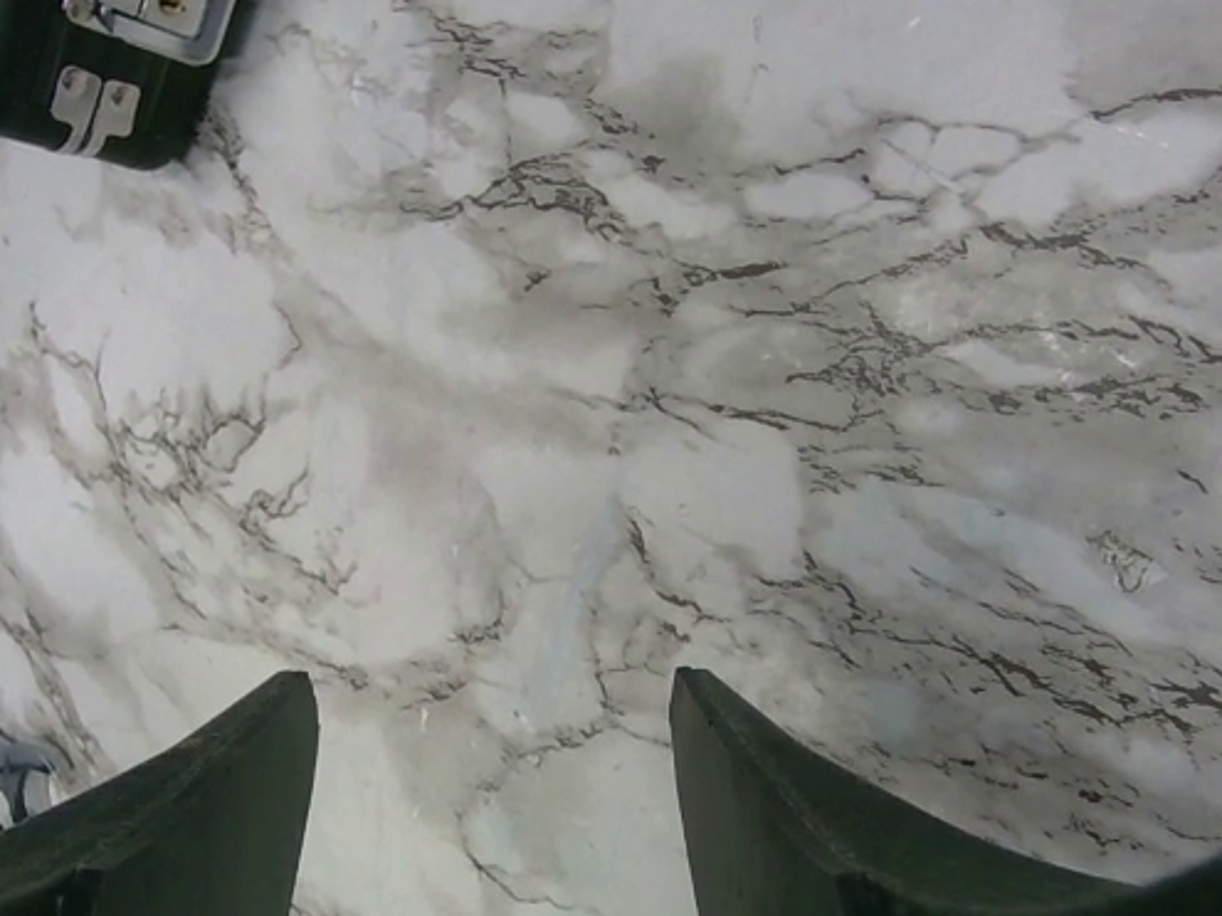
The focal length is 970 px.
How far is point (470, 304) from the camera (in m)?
0.232
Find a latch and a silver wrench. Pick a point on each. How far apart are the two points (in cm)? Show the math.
Latch: at (166, 11), depth ≈ 24.8 cm
Silver wrench: at (18, 764), depth ≈ 38.6 cm
Difference in the image plane ≈ 24.9 cm
Depth difference = 38.6 - 24.8 = 13.8 cm
Straight-line distance = √(difference in the image plane² + depth difference²) = √(24.9² + 13.8²) = 28.5 cm
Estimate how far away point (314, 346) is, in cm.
26.7
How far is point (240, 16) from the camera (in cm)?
27.6
